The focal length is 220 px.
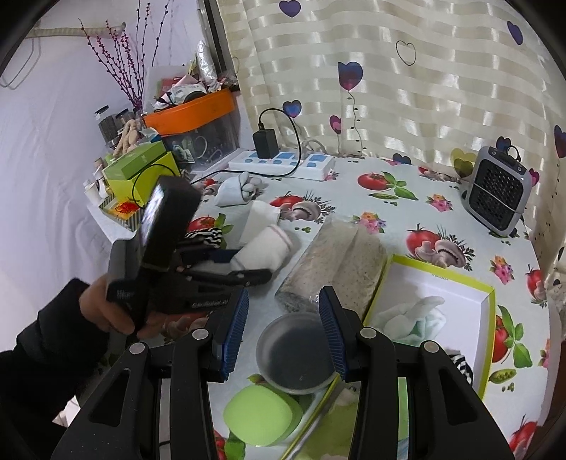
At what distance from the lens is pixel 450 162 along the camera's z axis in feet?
1.150

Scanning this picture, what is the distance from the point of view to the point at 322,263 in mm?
201

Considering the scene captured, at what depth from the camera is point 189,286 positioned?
17.4 cm

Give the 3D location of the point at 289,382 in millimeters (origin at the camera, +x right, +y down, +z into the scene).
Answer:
(6, 107, 135)

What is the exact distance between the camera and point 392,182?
1.271ft

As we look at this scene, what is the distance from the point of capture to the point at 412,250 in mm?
264

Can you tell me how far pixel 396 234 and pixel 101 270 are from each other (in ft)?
4.362

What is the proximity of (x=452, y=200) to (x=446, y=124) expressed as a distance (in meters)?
0.159

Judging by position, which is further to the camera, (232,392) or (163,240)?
(232,392)

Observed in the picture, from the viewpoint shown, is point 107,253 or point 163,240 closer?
point 163,240

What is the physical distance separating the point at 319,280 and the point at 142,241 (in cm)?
15.4

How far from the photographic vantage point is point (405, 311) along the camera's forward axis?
6.11 inches

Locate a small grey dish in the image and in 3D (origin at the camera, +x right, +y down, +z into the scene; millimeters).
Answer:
(295,357), at (11, 92, 149)

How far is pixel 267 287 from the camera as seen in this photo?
0.269 meters

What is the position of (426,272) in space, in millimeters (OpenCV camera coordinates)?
(168, 40, 211)

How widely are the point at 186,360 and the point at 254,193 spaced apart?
1.213 feet

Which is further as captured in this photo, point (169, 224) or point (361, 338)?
point (169, 224)

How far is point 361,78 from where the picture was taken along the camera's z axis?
1.058 feet

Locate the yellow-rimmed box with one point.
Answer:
(490, 308)
